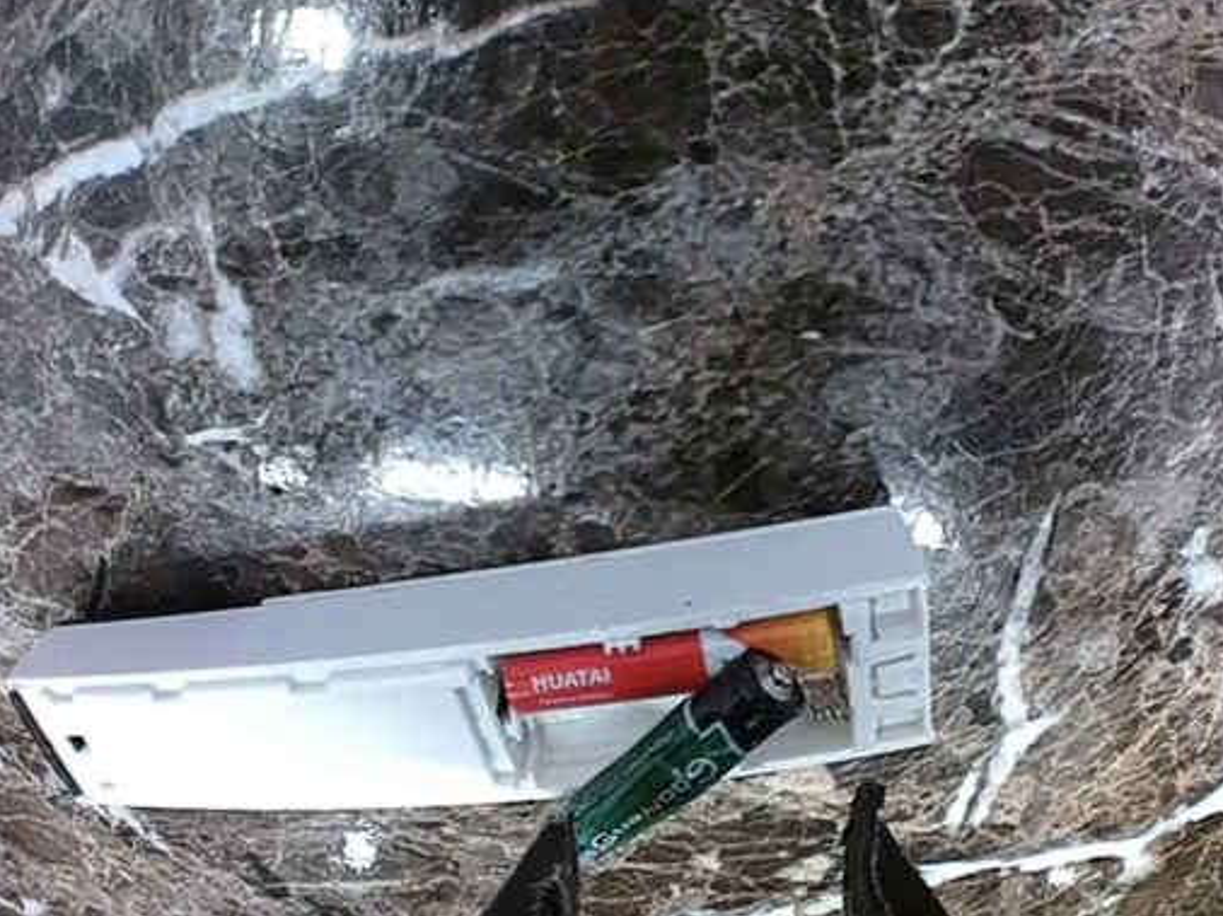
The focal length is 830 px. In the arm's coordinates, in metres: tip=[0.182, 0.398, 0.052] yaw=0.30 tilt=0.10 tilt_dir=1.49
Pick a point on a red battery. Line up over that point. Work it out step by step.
Red battery: pixel (677, 663)
Where the gripper would land: (702, 680)
Offset right in the image ≈ -0.003 m
Offset up in the image ≈ 0.020 m
Image right, in the arm's axes = (cos(yaw), sin(yaw)) = (cos(0.30), sin(0.30)) = (0.955, 0.296)
Image up, in the arm's axes = (-sin(yaw), cos(yaw)) = (-0.296, 0.955)
Move = offset right * image right + offset up * image up = -0.003 * (0.955, 0.296) + 0.020 * (-0.296, 0.955) = (-0.009, 0.018) m
Target = tip + move = (0.182, 0.398) + (-0.009, 0.018) = (0.173, 0.416) m
Length of the move = sqrt((-0.009)^2 + 0.018^2) = 0.02012 m
Already lined up (within 0.02 m)? 0.02012 >= 0.02, so no
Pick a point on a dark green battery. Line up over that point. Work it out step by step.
Dark green battery: pixel (755, 699)
Where the gripper would land: (702, 680)
Offset right in the image ≈ 0.006 m
Offset up in the image ≈ 0.020 m (measured in the arm's xy plane; from this camera angle, the point appears below the landing spot)
Image right, in the arm's axes = (cos(yaw), sin(yaw)) = (cos(0.30), sin(0.30)) = (0.955, 0.296)
Image up, in the arm's axes = (-sin(yaw), cos(yaw)) = (-0.296, 0.955)
Move = offset right * image right + offset up * image up = 0.006 * (0.955, 0.296) + 0.020 * (-0.296, 0.955) = (0.000, 0.021) m
Target = tip + move = (0.182, 0.398) + (0.000, 0.021) = (0.182, 0.419) m
Length of the move = sqrt(0.000^2 + 0.021^2) = 0.021 m
Already lined up (within 0.02 m)? 0.021 >= 0.02, so no
